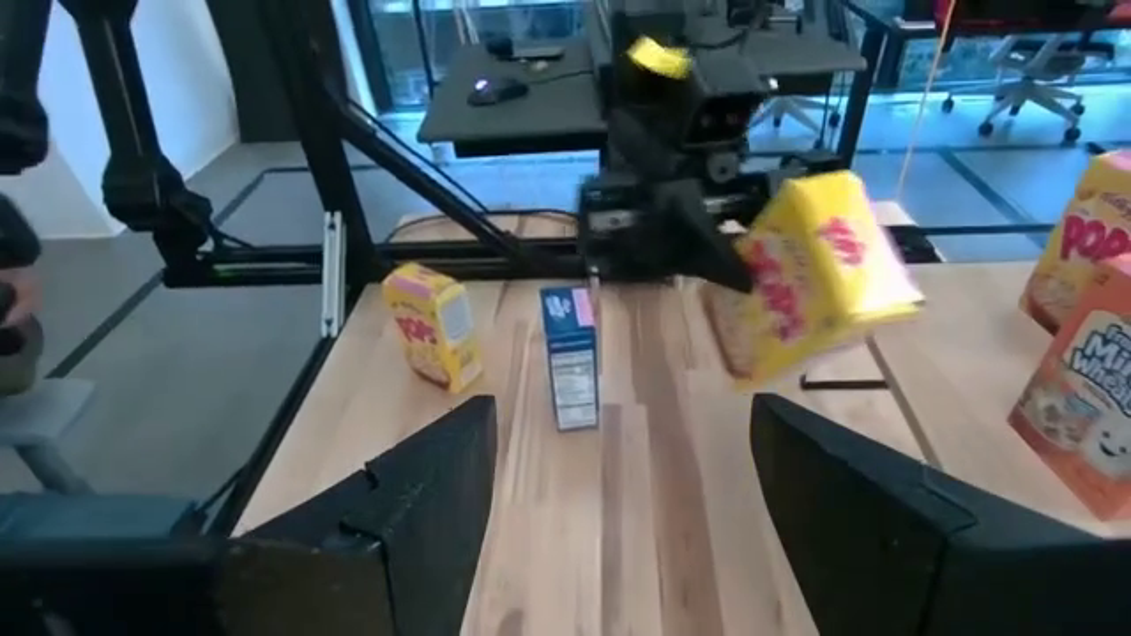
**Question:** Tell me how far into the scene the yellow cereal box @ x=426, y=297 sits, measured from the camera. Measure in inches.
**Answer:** about 21in

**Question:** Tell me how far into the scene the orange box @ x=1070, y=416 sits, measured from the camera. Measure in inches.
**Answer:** about 12in

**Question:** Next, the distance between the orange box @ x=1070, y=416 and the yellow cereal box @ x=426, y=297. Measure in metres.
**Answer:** about 0.47m

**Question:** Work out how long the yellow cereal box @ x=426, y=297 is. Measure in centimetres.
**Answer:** about 14cm

